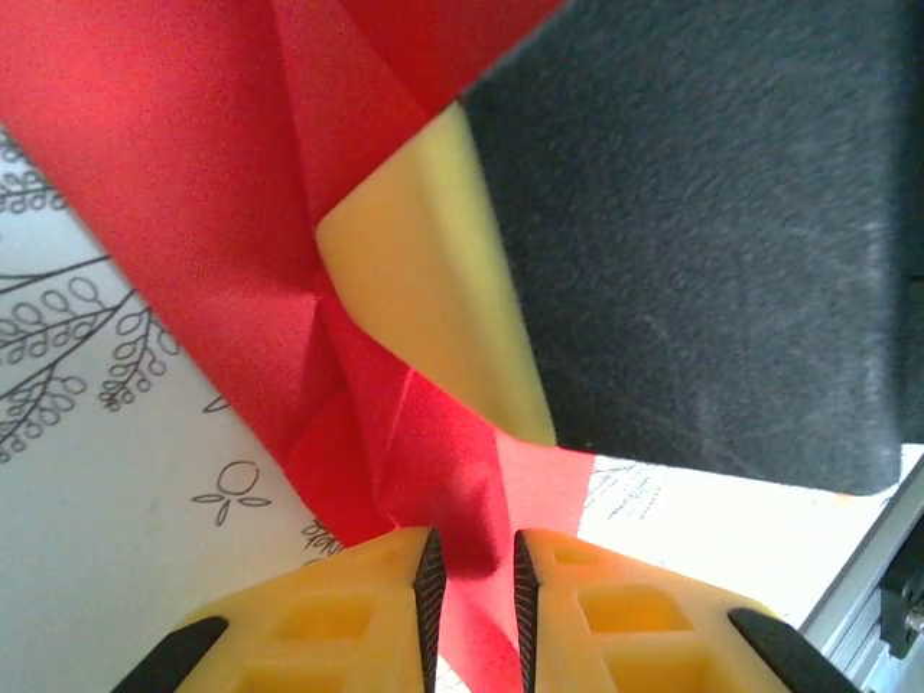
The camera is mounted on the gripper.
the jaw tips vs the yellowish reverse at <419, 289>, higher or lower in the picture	Lower.
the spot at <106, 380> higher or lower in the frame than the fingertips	Higher.
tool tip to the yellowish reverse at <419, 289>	5.2 cm.
